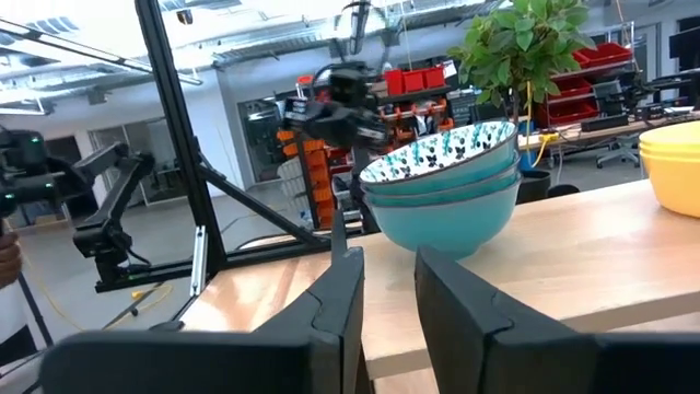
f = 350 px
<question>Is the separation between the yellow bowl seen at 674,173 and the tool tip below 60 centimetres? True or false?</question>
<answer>True</answer>
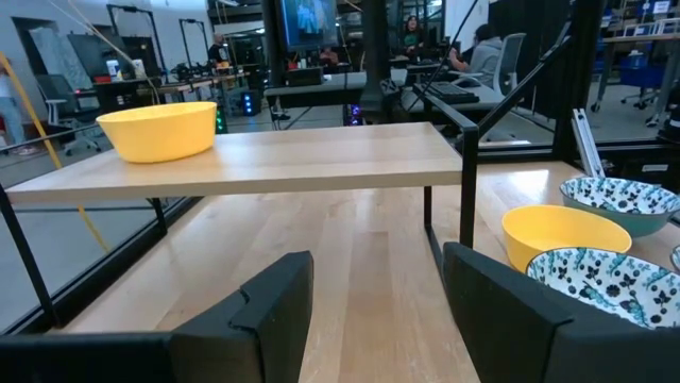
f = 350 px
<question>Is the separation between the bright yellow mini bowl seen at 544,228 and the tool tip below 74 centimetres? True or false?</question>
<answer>True</answer>
